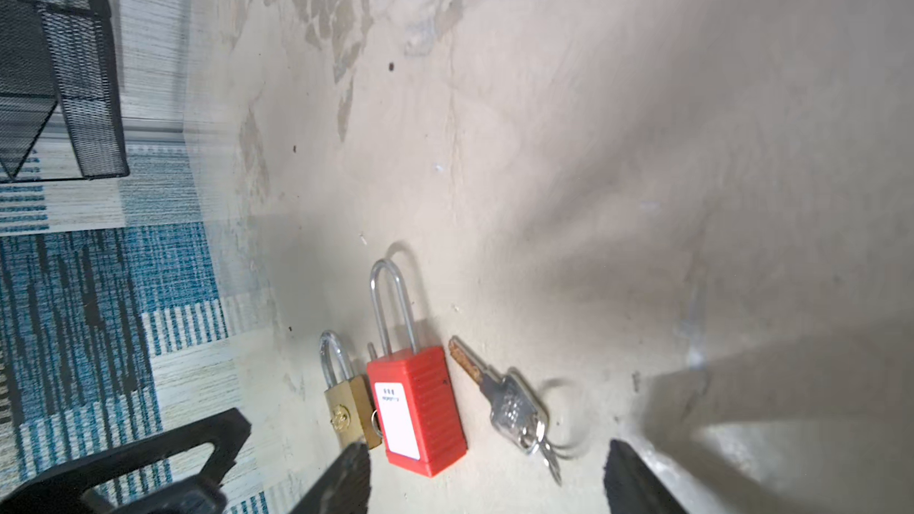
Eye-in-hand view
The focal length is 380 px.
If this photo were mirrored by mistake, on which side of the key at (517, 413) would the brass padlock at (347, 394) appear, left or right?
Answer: right
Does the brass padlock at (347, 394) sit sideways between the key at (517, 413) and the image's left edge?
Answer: yes
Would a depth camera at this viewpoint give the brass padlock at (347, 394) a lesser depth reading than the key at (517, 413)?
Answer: no
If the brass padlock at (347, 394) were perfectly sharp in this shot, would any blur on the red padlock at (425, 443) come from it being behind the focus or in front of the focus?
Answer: in front of the focus
